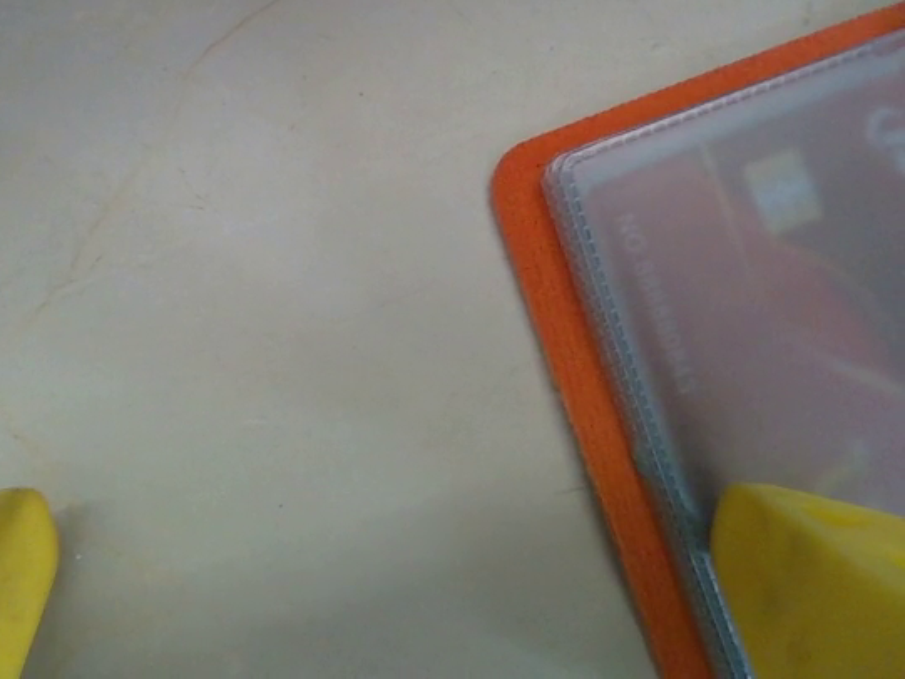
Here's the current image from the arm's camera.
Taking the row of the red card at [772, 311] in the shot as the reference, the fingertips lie below it.
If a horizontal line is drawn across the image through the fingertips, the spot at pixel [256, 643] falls below it.
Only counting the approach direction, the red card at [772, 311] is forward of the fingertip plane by 0.8in.
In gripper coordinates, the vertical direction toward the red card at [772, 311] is up.
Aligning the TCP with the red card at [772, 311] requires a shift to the right.
